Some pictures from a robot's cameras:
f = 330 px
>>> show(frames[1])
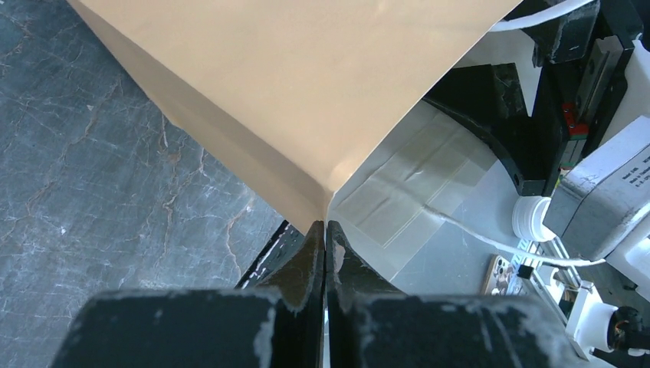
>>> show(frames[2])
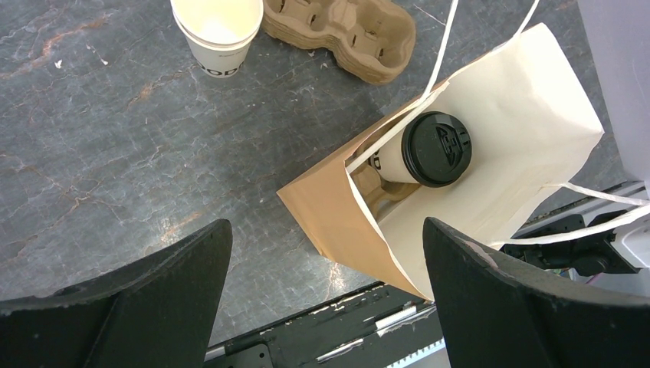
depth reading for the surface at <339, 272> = 48 centimetres.
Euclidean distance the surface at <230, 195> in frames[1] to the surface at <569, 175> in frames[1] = 30 centimetres.
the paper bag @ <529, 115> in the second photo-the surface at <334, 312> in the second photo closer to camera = The paper bag @ <529, 115> in the second photo.
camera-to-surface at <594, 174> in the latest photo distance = 65 centimetres.
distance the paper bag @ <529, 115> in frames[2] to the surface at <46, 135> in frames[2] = 52 centimetres.
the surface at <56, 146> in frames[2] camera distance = 38 centimetres.
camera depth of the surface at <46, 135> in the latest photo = 38 centimetres.
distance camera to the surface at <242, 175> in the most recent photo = 45 centimetres.
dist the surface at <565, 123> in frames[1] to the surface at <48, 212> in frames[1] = 37 centimetres.
